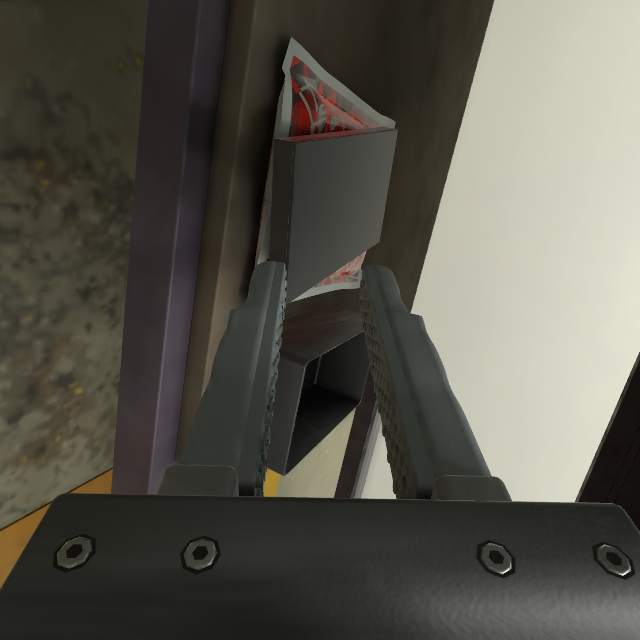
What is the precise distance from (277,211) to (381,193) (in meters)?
0.123

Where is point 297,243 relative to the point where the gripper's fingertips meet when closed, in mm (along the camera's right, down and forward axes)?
(-13, -25, 55)

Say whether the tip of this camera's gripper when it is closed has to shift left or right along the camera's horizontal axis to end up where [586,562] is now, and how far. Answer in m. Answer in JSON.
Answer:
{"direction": "right", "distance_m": 0.033}

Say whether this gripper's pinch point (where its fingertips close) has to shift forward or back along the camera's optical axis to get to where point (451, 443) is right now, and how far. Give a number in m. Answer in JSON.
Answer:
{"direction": "back", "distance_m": 0.082}

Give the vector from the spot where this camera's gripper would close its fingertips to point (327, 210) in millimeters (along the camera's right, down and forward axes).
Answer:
(3, -46, 74)

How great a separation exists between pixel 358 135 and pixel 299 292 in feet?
0.312

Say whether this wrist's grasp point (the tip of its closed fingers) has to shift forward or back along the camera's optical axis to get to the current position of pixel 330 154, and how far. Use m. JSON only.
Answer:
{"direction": "forward", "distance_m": 0.057}

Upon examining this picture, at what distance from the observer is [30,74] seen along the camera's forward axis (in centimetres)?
37.1

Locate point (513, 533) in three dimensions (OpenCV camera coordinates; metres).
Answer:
(0.026, 0.028, 0.059)

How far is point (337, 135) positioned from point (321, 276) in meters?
0.078

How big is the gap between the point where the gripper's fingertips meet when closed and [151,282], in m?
0.101

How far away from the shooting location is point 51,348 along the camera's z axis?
465mm

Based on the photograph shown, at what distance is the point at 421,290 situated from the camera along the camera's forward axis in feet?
5.214

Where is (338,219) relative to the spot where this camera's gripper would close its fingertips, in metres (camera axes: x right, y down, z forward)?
(0.010, -0.045, 0.091)

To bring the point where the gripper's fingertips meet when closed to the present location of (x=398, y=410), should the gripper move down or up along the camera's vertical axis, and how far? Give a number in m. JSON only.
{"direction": "down", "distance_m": 0.034}

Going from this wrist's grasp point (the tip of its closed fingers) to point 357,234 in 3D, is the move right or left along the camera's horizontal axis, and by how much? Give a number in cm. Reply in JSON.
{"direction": "right", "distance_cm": 2.4}

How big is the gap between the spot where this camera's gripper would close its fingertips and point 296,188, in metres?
0.062

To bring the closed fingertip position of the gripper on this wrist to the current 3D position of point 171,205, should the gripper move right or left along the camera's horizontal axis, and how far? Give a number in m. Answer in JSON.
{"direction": "left", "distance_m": 0.071}

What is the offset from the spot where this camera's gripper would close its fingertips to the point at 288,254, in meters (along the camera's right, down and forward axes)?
(-0.017, -0.019, 0.051)

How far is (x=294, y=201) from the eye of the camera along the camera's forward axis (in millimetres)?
207
